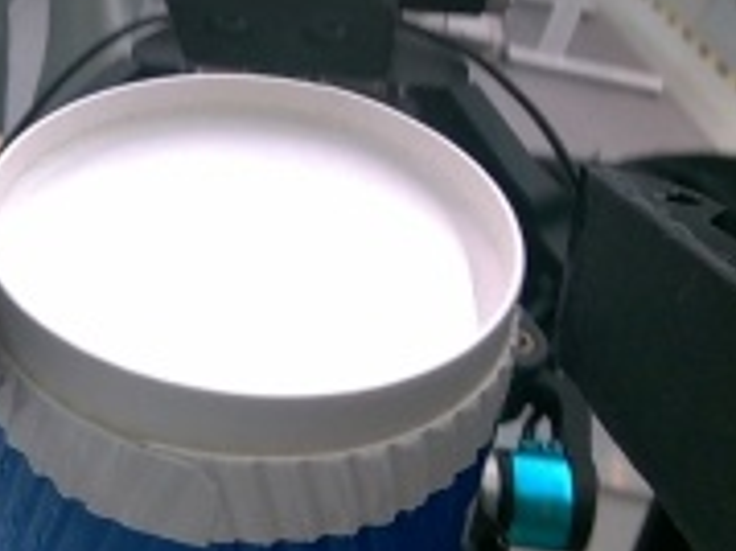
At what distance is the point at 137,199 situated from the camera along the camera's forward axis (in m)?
0.090

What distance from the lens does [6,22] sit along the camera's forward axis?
1.251 metres

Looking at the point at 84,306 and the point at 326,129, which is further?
the point at 326,129

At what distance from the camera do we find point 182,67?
0.175m

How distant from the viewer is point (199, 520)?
0.075 meters

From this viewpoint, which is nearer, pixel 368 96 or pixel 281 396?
pixel 281 396

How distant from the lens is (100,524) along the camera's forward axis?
0.077 metres

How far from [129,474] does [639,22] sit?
3.799 m

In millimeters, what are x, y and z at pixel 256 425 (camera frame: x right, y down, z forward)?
(-9, 12, 72)

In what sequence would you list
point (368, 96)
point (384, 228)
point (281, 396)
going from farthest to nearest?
point (368, 96) > point (384, 228) > point (281, 396)

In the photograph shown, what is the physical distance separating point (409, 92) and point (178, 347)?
0.117m

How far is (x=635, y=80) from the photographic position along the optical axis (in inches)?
116.26

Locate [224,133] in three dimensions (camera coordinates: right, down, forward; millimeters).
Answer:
(-16, -16, 100)

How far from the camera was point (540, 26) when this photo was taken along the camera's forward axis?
10.321 ft

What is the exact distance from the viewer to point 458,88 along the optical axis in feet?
0.599

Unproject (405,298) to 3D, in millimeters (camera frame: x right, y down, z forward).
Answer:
(3, 2, 87)

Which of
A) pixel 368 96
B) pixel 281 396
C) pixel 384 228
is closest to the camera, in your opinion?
pixel 281 396

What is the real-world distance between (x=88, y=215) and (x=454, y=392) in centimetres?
3.9

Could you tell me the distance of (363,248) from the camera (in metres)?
0.091

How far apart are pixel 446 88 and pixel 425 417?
0.115 m

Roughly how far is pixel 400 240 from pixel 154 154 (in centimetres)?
2.8

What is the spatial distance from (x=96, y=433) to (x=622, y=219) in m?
0.058
